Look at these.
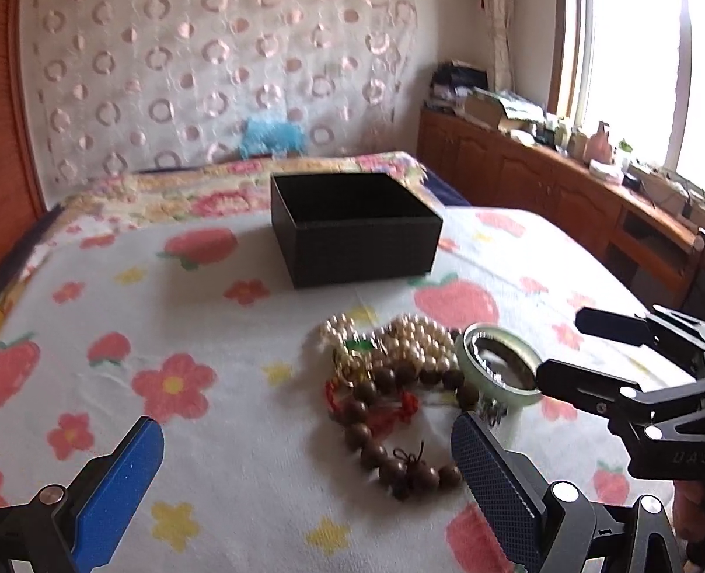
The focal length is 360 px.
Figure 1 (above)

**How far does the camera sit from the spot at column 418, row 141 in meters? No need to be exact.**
about 2.3 metres

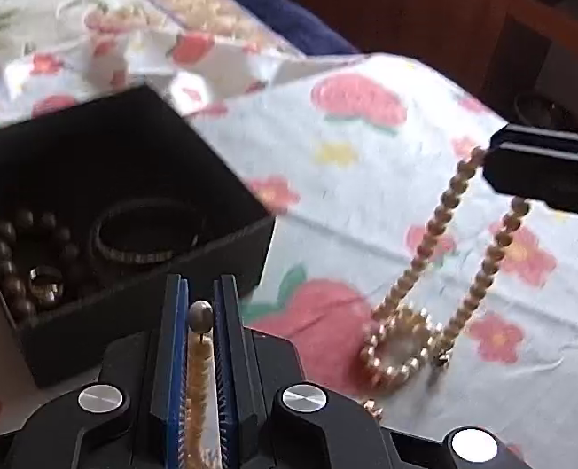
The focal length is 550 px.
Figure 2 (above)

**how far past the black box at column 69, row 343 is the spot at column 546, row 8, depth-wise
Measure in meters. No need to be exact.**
about 0.9 metres

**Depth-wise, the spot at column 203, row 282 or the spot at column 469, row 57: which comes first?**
the spot at column 203, row 282

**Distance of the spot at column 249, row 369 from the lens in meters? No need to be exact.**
about 0.1 metres

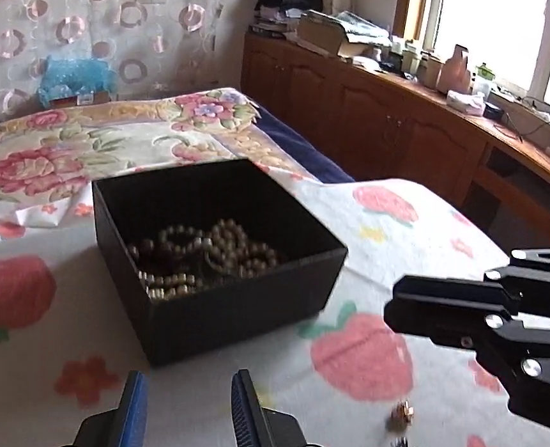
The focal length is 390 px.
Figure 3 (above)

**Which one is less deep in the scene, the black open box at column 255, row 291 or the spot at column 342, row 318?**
the black open box at column 255, row 291

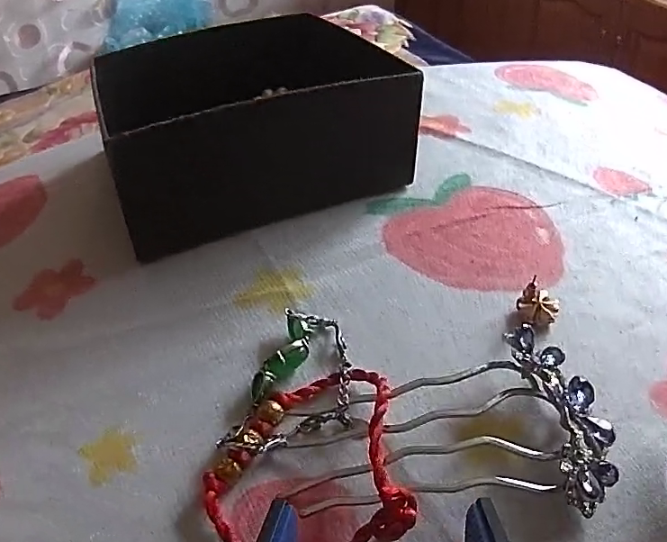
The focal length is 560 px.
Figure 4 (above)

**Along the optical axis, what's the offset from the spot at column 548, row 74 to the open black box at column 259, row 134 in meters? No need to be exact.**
about -0.2 metres

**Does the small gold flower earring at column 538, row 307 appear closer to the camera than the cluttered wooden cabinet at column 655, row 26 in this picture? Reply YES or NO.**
YES

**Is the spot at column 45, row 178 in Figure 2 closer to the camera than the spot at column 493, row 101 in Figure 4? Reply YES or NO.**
YES

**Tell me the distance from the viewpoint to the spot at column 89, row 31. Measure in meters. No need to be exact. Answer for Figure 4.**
about 1.7 metres

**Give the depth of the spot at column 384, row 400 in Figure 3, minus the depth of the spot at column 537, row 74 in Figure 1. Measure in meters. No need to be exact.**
-1.4 metres

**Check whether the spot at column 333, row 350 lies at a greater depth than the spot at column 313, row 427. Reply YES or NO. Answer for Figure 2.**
YES

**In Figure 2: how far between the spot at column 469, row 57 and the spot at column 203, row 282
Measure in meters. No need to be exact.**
about 1.3 metres

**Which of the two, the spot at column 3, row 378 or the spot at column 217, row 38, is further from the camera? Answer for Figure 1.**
the spot at column 217, row 38

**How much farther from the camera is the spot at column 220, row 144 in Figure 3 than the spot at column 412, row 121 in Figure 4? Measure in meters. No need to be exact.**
0.9 metres

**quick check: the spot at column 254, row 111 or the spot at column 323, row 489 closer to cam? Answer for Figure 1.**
the spot at column 323, row 489

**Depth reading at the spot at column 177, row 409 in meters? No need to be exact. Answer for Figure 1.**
about 0.2 metres

